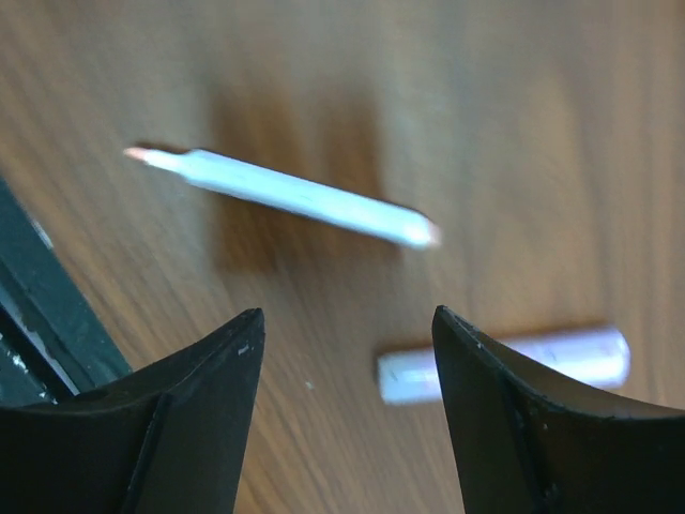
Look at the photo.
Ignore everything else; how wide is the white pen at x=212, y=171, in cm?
1.2

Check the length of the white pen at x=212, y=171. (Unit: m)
0.119

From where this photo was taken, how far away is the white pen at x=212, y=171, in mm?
143

